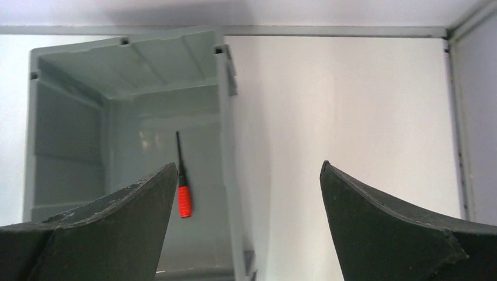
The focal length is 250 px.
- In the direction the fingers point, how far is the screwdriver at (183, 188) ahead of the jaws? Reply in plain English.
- Around 14.3 cm to go.
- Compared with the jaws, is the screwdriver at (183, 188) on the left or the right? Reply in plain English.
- I'd say left.
